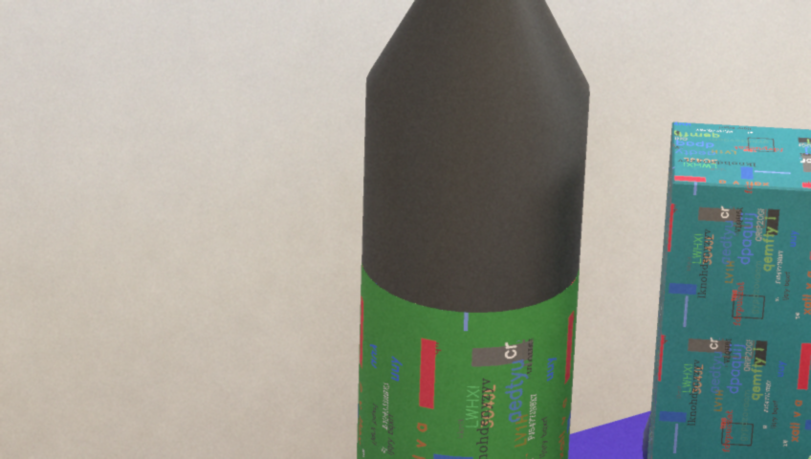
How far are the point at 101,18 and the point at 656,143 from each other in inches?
14.32

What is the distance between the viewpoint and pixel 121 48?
153.3 centimetres

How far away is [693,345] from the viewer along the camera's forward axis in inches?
48.80

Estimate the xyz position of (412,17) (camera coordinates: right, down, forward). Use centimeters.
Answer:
(0.3, -8.2, 121.8)

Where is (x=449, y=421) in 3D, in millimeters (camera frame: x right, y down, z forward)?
(18, 76, 1258)

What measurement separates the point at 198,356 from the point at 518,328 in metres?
0.423

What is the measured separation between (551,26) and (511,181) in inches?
2.45

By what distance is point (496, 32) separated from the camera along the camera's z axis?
120.1 centimetres

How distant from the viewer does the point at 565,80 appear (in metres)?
1.217

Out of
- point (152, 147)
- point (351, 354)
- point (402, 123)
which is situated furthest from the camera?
point (351, 354)

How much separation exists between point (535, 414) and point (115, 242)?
375 mm

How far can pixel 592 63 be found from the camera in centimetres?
169.3

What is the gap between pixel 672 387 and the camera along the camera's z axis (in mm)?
1249

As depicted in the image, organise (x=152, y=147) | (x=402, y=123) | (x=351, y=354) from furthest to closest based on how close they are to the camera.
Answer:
(x=351, y=354)
(x=152, y=147)
(x=402, y=123)

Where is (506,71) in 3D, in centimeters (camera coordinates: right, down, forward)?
(3.8, -6.0, 120.1)

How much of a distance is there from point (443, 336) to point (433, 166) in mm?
73

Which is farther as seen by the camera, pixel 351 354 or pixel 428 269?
pixel 351 354

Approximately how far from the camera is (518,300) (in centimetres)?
123.7

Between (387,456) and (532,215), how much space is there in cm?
12.7

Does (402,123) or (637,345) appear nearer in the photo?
(402,123)

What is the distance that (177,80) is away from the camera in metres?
1.558

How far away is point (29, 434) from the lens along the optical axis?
1601mm
